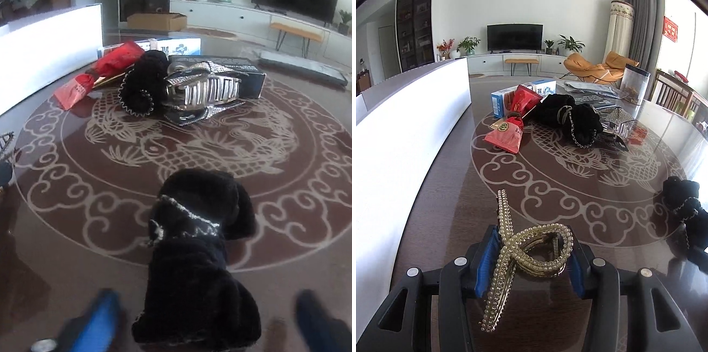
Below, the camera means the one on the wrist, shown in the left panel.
how far away is the black box seen at column 243, row 70 from the camera in this shot
Answer: around 265 mm
how far away is point column 10, row 331 from the camera in this shot
Answer: around 104 mm
how far away is the flat grey packet seen at column 302, row 65 from the camera in this shot
Answer: around 380 mm
how far away is point column 314, row 8 from the camera in this shot
Answer: around 2013 mm
